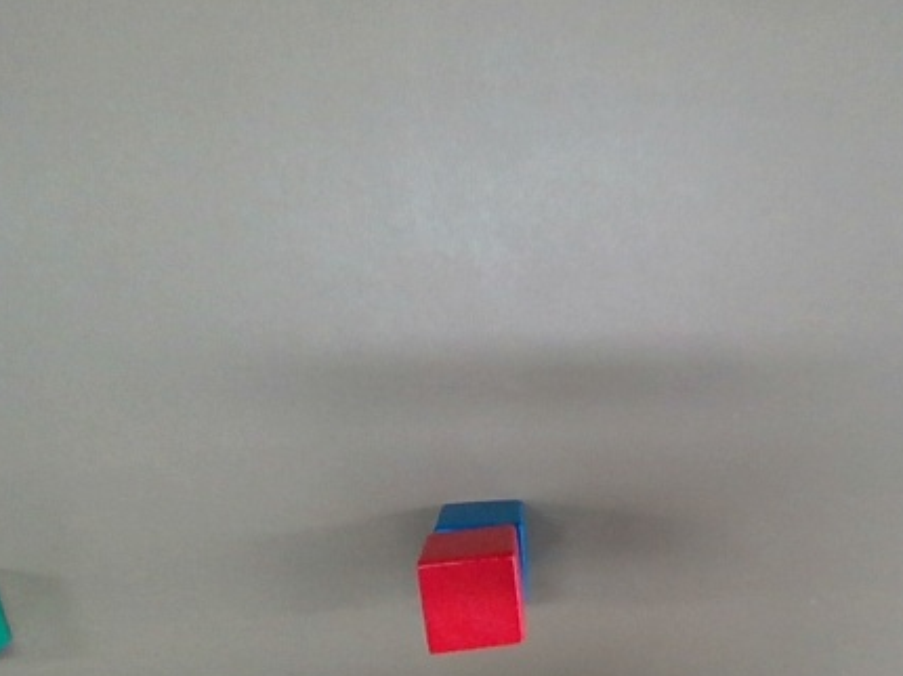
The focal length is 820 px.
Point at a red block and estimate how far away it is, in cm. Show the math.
Pixel: (469, 578)
Edge pixels: (465, 532), (477, 646)
Apparent size = √((477 − 465)² + (646 − 532)²) = 115 px
Real size ≈ 6.0 cm
Distance from the camera = focal length × real size / apparent size = 820 × 6.0 / 115 = 42.8 cm
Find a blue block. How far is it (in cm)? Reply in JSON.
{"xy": [496, 511], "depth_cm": 47.6}
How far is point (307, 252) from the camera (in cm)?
45.8
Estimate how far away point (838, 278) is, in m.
0.478
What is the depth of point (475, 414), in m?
0.482
